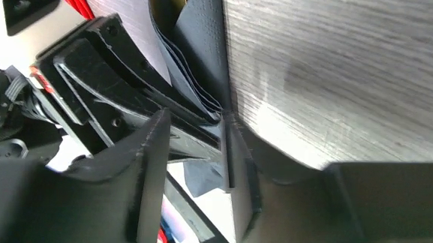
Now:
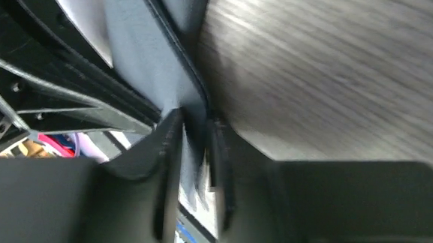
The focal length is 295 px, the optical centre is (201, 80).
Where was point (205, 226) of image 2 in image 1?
out of view
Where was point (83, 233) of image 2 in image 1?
on the gripper
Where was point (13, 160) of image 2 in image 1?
on the gripper
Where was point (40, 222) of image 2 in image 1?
on the gripper
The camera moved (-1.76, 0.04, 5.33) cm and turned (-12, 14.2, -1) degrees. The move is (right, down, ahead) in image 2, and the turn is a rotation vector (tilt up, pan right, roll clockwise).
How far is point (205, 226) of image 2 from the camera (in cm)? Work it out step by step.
In image 1: out of view, so can't triangulate
Depth ≈ 31.2 cm
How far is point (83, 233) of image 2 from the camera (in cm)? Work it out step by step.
In image 1: it moves with the camera, so can't triangulate
Depth ≈ 3.2 cm
